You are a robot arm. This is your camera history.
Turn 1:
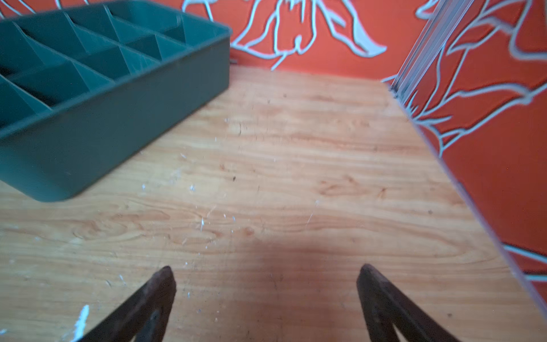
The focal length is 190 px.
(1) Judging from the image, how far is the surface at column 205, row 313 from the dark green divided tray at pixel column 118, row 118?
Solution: 19.0 centimeters
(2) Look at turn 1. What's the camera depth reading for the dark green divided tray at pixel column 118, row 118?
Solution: It's roughly 19.6 centimeters from the lens.
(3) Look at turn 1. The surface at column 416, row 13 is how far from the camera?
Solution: Close to 36.0 centimeters.
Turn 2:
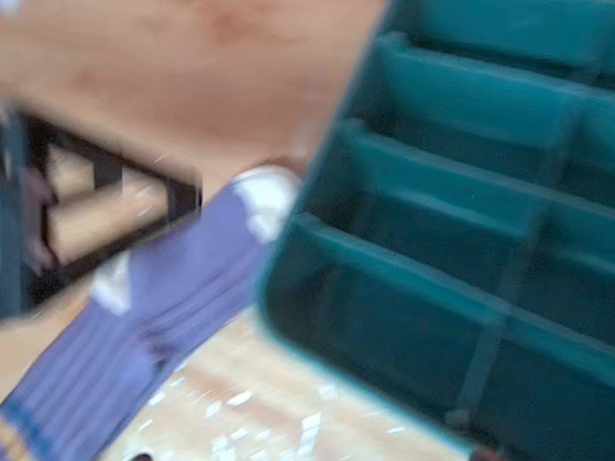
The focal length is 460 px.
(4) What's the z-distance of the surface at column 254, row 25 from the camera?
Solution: Estimated at 42.4 centimeters.
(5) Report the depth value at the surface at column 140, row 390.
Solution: About 34.0 centimeters from the camera.
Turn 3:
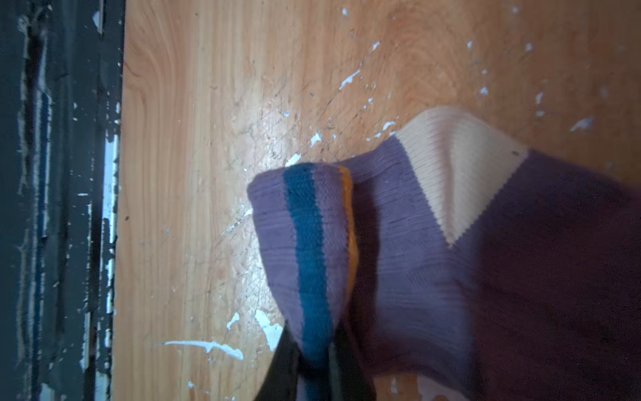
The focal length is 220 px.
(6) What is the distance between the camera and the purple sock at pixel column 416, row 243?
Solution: 9.7 centimeters or so.
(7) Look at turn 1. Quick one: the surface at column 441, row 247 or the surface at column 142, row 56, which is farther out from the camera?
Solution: Probably the surface at column 142, row 56.
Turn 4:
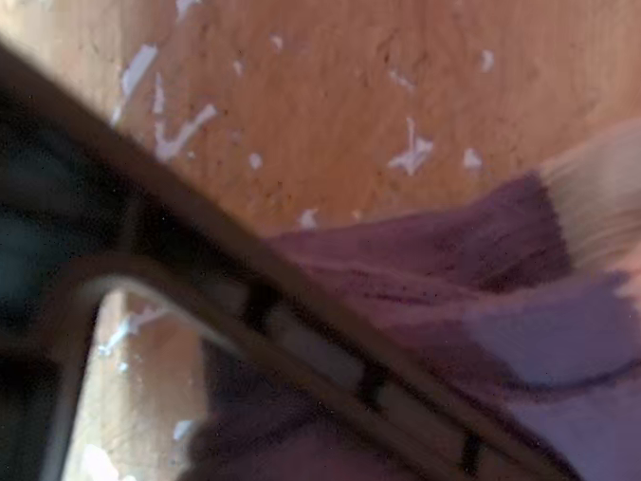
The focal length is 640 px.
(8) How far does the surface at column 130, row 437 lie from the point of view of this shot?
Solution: Estimated at 13.9 centimeters.
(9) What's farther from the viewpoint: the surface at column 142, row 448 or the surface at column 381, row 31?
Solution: The more distant is the surface at column 142, row 448.
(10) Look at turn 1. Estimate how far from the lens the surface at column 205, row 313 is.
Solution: Somewhere near 14.8 centimeters.
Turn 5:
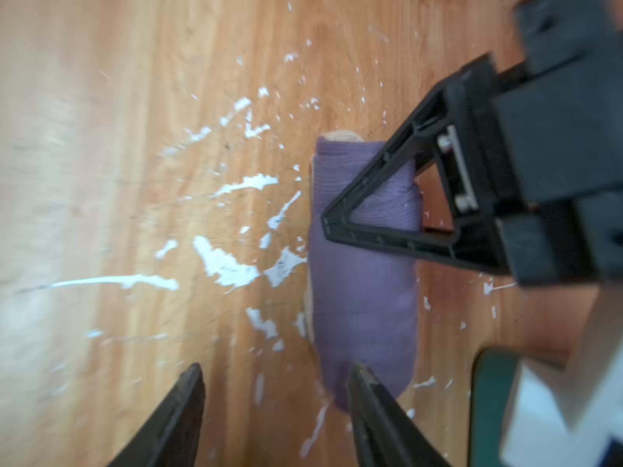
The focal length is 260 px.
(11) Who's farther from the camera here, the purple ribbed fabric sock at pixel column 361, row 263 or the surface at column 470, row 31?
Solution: The more distant is the surface at column 470, row 31.
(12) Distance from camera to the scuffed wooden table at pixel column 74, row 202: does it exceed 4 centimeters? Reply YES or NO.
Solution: YES.
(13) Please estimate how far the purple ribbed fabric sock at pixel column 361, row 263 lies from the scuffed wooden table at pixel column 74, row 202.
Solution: approx 13.4 centimeters
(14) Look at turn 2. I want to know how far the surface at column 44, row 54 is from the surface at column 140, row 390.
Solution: ~37.3 centimeters
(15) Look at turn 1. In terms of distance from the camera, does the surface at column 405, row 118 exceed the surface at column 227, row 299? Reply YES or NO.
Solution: YES.
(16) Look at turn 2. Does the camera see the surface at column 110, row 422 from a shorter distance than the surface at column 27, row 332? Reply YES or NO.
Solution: YES.
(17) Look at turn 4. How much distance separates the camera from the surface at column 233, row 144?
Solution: 12.8 centimeters.
